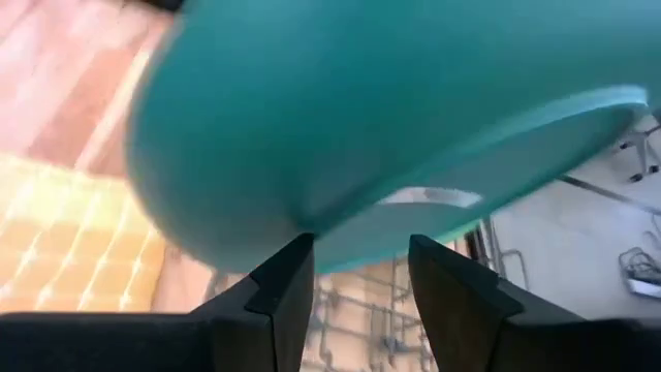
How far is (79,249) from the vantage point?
1.030ft

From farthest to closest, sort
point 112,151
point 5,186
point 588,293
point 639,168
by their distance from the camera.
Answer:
point 639,168
point 588,293
point 112,151
point 5,186

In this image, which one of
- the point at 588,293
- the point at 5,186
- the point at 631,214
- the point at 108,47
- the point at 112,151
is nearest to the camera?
the point at 5,186

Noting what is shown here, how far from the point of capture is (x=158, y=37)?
1.648 feet

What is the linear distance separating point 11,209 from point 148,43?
0.961 feet

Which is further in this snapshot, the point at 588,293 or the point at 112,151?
the point at 588,293

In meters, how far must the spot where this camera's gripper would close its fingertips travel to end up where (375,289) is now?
0.34

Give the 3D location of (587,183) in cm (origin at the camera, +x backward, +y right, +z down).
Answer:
(-239.5, 183.5, -3.1)

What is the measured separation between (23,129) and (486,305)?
0.48 meters

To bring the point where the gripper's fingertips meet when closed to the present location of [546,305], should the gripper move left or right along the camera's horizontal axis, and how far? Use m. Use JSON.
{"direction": "right", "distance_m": 0.029}

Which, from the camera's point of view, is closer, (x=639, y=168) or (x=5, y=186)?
(x=5, y=186)

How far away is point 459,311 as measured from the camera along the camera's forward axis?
7.5 centimetres

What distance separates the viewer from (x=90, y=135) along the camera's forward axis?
1.275ft

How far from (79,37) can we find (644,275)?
2870 millimetres

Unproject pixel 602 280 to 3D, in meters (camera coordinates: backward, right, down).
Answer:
(-1.918, 1.560, 0.538)

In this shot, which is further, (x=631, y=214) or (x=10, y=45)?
(x=631, y=214)

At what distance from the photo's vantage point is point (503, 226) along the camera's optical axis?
183.0 cm

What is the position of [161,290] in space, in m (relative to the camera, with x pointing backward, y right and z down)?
(-0.337, -0.174, 0.105)

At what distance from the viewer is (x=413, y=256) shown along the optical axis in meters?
0.11

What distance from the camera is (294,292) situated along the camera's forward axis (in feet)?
0.24

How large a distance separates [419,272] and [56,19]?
590 mm

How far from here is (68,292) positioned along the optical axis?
0.954 feet

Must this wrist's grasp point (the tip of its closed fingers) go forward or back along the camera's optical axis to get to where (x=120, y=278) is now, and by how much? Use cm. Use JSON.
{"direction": "forward", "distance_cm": 19.9}

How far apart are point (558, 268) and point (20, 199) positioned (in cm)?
220.4

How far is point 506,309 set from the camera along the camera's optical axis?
0.06m

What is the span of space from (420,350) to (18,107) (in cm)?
54.6

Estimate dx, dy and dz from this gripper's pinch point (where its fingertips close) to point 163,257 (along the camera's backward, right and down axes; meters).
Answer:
(-0.233, -0.185, 0.054)
